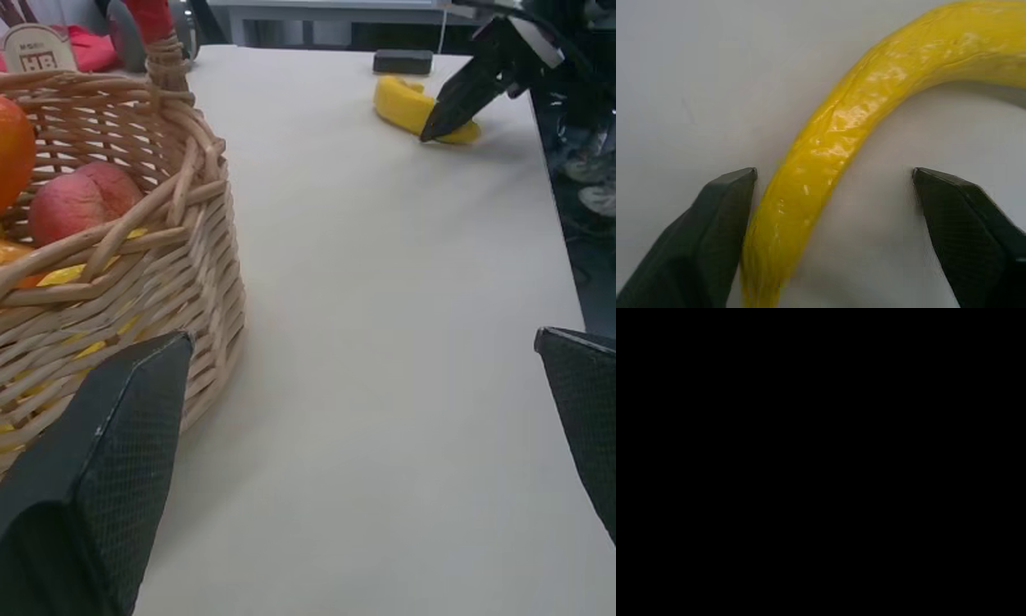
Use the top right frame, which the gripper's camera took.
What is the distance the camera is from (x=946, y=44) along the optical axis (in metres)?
0.074

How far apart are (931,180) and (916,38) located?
1.79 inches

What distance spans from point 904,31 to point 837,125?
36 mm

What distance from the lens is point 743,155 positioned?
105 mm

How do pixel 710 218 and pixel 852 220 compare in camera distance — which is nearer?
pixel 710 218

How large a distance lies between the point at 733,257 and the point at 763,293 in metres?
0.016

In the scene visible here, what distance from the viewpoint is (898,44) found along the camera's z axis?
76 millimetres

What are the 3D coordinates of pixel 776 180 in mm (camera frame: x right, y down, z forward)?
(-13, 8, 78)

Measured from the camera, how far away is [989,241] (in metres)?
0.059

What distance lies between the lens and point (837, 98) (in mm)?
77

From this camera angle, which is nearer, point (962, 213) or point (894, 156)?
point (962, 213)

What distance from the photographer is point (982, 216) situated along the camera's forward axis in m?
0.063

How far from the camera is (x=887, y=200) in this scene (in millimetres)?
99

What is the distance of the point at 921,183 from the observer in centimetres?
8.9

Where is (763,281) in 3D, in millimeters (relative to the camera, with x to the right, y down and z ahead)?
(-16, 39, 77)

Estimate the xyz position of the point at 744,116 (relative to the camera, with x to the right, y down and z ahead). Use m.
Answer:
(-0.031, -0.016, 0.109)

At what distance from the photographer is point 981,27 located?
0.244ft

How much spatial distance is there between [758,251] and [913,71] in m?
0.071

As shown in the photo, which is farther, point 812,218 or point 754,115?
point 754,115

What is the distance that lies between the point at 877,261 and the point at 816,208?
38mm
